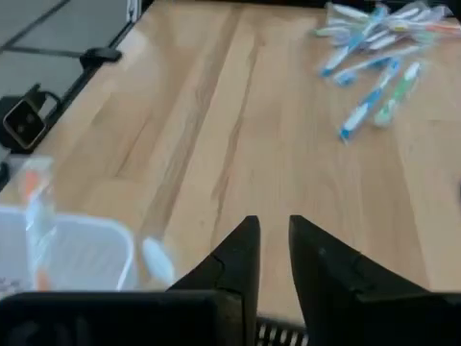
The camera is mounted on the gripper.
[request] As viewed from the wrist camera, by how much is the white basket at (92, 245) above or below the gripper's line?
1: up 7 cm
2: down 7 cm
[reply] 2
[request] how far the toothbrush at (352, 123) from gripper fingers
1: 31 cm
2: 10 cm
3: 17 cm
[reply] 1
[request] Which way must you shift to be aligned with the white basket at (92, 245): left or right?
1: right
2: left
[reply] 2
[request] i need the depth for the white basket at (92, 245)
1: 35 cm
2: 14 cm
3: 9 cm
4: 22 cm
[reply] 4
